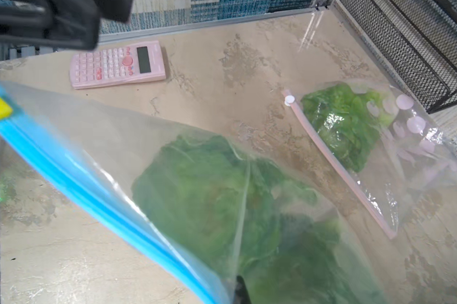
longest extent of the pink calculator: 0.16m
the pink calculator depth: 0.43m
